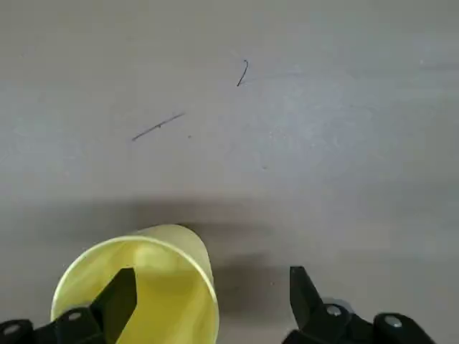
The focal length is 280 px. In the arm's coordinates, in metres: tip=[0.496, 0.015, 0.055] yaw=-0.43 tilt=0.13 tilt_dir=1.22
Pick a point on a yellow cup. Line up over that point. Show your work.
Yellow cup: at (176, 312)
Going straight down, the gripper lands at: (215, 270)
Offset right in the picture: about -0.026 m
Offset up in the picture: about -0.034 m
Picture right, in the arm's axes = (cos(yaw), sin(yaw)) = (cos(-0.43), sin(-0.43)) = (0.909, -0.417)
Picture up, in the arm's axes = (-sin(yaw), cos(yaw)) = (0.417, 0.909)
Move = offset right * picture right + offset up * picture up = -0.026 * (0.909, -0.417) + (-0.034) * (0.417, 0.909) = (-0.038, -0.020) m
Goal = tip + move = (0.496, 0.015) + (-0.038, -0.020) = (0.458, -0.005) m
Length of the move = sqrt((-0.038)^2 + (-0.020)^2) = 0.043 m
Lined up before moving (within 0.02 m)? 0.043 >= 0.02, so no
